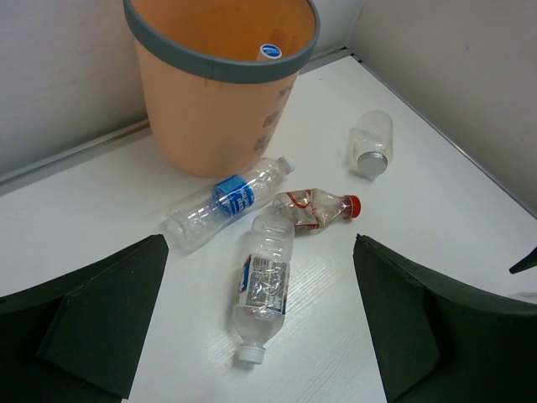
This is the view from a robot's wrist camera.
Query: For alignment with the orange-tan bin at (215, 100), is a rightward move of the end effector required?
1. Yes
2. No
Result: 2
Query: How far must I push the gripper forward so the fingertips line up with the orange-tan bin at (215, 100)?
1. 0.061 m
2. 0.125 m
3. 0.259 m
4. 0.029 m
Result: 3
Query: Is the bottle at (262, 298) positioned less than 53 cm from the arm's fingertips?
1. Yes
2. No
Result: 1
